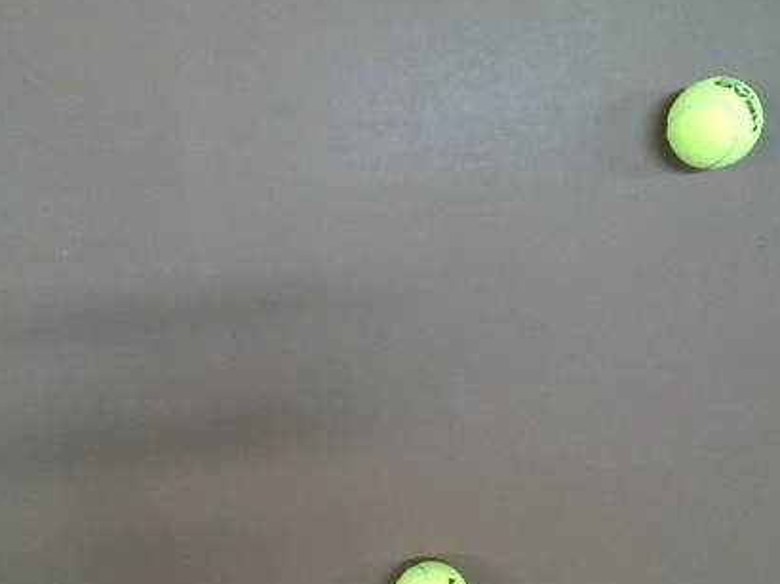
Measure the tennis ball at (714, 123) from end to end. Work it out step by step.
Real size ≈ 6.2 cm
Opposite edges: (684, 92), (744, 153)
Apparent size = √((744 - 684)² + (153 - 92)²) = 86 px
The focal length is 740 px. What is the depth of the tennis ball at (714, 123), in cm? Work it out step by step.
Distance = focal length · real size / apparent size = 740 · 6.2 / 86 = 53.3 cm
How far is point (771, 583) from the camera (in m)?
0.674
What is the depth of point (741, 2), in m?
0.556
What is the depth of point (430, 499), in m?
0.651
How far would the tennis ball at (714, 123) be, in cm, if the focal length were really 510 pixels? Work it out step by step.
Distance = focal length · real size / apparent size = 510 · 6.2 / 86 = 36.8 cm
